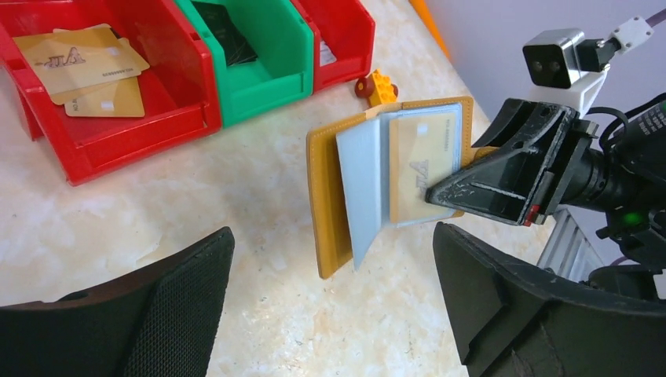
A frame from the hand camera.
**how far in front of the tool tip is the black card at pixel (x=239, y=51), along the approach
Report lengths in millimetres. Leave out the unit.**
281

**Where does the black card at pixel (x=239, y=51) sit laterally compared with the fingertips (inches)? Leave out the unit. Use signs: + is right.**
-4.4

